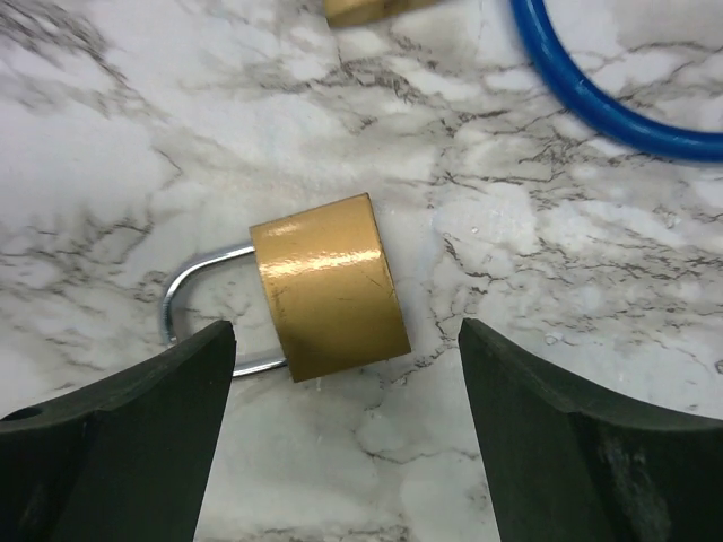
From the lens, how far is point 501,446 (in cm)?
10.6

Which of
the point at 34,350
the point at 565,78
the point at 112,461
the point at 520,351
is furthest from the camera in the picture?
the point at 34,350

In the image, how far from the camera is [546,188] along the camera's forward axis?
0.607 feet

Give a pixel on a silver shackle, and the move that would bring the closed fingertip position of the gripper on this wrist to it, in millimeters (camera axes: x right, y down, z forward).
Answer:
(186, 296), offset (-72, -9, 46)

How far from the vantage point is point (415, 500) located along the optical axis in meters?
0.194

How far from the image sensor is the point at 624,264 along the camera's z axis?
0.607 feet

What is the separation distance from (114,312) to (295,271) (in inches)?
3.53

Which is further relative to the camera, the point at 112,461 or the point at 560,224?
the point at 560,224

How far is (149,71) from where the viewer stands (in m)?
0.191

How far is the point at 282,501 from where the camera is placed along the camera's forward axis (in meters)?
0.197

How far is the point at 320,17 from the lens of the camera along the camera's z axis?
0.186 m

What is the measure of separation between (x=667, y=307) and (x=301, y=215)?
15.7cm

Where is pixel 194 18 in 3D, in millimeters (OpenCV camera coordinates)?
(-73, -110, 189)

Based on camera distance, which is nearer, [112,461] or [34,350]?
[112,461]

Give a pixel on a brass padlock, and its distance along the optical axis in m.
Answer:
(328, 288), 0.173 m

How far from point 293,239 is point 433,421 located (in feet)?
0.322

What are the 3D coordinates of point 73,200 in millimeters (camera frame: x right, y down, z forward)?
(-129, -32, 195)

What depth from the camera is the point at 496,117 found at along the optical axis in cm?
18.5
